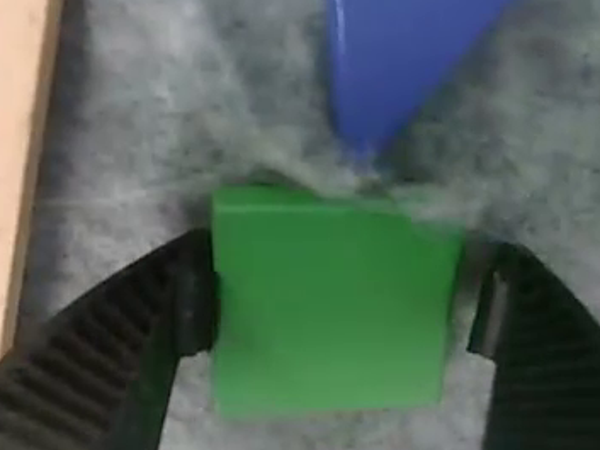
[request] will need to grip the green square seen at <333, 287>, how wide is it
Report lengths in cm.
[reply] The green square seen at <333, 287>: about 3.7cm.
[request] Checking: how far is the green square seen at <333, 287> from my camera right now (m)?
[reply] Roughly 0.122m.
